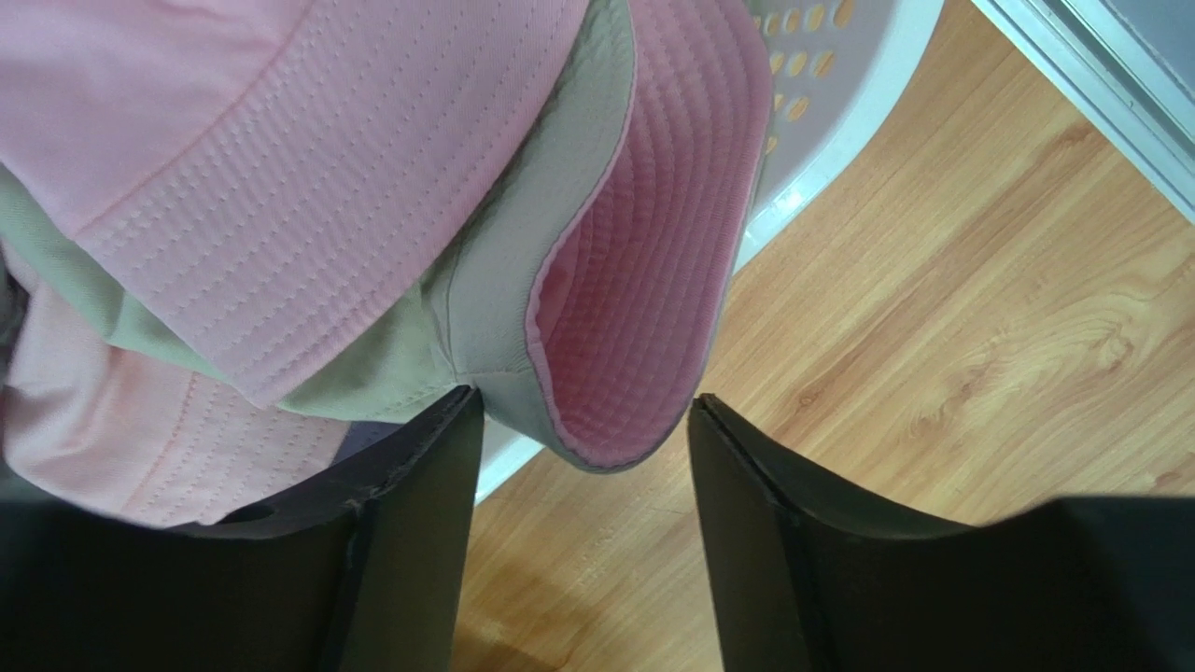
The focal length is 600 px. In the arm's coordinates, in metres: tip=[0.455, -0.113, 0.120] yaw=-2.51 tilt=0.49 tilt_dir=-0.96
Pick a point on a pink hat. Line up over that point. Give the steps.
Pink hat: pixel (259, 143)
Going straight down, the gripper lands at: (587, 403)
Gap right in the picture ≈ -0.079 m
Gap up in the picture ≈ 0.061 m
Picture right, in the arm's axes = (cos(yaw), sin(yaw)) = (cos(-2.51), sin(-2.51)) = (-0.807, -0.590)
Picture up, in the arm's axes = (-sin(yaw), cos(yaw)) = (0.590, -0.807)
Move = gap right × picture right + gap up × picture up = -0.079 × (-0.807, -0.590) + 0.061 × (0.590, -0.807) = (0.100, -0.003) m
Goal = tip + move = (0.455, -0.113) + (0.100, -0.003) = (0.555, -0.116) m
Distance to move = √(0.100² + (-0.003)²) = 0.100 m
Lined up before moving (within 0.02 m)? 0.100 ≥ 0.02, so no
